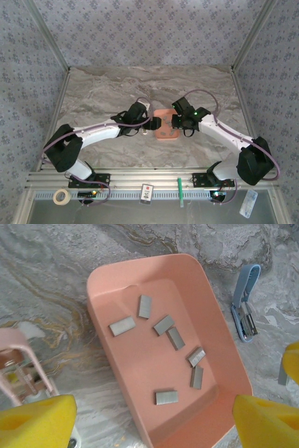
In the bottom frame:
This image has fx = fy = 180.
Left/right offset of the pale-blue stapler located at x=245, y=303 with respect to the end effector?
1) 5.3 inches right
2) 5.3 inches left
1)
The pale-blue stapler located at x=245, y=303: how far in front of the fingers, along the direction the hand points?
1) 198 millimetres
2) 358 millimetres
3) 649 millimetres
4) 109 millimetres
1)
